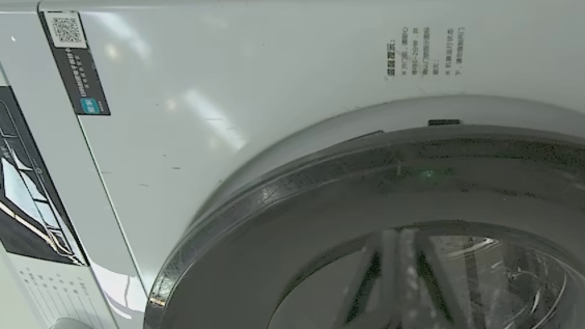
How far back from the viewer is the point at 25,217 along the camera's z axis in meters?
0.437

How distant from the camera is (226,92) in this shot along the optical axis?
34.9 cm

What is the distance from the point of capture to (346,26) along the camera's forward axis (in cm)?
31.6

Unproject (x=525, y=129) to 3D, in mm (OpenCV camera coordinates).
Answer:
(131, -21, 276)

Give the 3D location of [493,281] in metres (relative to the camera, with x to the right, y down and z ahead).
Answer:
(0.183, 0.107, 0.444)

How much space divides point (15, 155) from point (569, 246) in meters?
0.398

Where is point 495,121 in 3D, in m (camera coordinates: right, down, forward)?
(0.121, -0.027, 0.297)

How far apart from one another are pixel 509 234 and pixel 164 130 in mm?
245

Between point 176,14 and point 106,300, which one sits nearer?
point 176,14

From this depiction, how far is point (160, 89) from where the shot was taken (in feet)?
1.162

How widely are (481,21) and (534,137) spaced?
7.9 centimetres

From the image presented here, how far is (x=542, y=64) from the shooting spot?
12.08 inches

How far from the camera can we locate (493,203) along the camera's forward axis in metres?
0.309

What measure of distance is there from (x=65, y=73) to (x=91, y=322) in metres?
0.239

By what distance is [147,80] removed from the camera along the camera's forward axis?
0.352 m

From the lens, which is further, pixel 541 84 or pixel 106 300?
pixel 106 300

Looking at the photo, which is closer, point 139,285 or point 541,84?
point 541,84

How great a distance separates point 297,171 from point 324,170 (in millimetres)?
16

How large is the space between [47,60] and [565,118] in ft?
1.076

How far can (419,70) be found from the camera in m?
0.321

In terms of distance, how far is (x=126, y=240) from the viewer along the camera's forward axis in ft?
1.390
